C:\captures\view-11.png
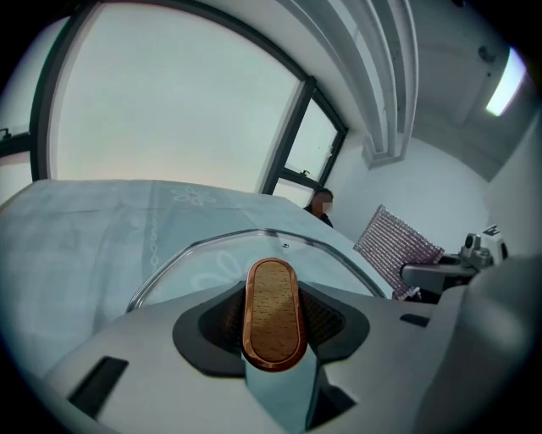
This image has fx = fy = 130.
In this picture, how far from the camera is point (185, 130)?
about 22.9 inches
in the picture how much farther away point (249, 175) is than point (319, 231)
about 18.9 inches
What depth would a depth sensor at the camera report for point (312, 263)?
about 12.5 inches
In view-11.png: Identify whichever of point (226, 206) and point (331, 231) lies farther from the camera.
point (331, 231)
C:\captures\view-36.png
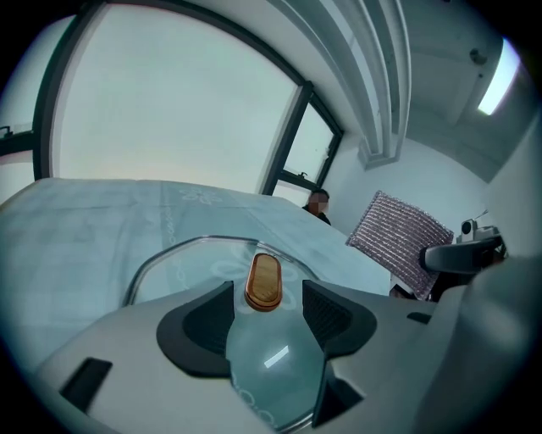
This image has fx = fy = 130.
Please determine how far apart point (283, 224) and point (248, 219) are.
about 5.4 inches
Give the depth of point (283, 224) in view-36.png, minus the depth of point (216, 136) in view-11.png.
-9.6 inches
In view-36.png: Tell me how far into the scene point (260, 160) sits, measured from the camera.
about 41.4 inches
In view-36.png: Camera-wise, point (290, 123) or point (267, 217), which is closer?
point (267, 217)
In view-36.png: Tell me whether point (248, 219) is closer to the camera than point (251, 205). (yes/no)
yes
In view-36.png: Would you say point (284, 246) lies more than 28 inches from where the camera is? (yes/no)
no
